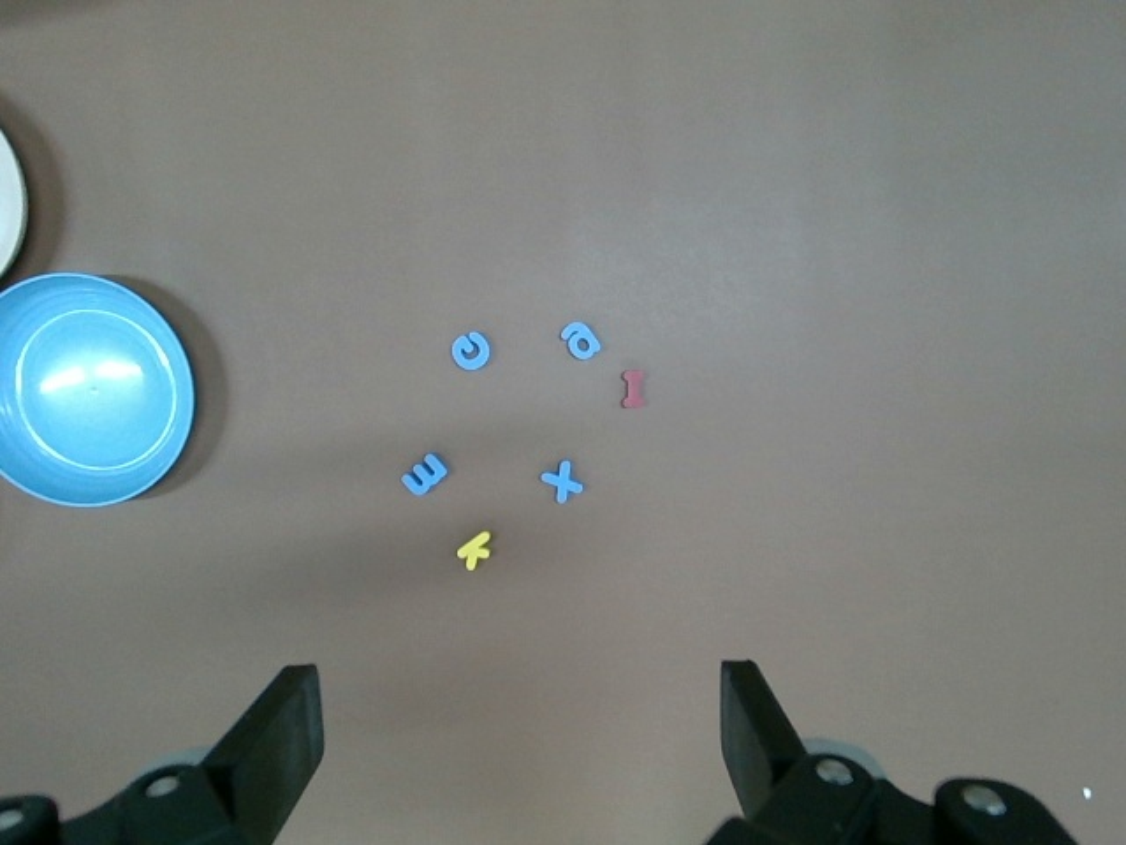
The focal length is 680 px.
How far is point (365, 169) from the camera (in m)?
0.573
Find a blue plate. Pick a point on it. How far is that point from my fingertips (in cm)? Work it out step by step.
Where the fingertips would meet: pixel (521, 673), depth ~ 16.4 cm
Blue plate: pixel (95, 374), depth ~ 58.9 cm
Forward = object depth - fingertip depth = 58.9 - 16.4 = 42.5 cm
Right of the fingertips ~ -40.0 cm
Down from the fingertips ~ -10.5 cm
Total distance = sqrt(forward**2 + right**2 + down**2) = sqrt(42.5**2 + (-40.0)**2 + (-10.5)**2) = 59.3 cm
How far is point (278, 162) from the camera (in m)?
0.572
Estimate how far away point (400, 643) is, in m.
0.622
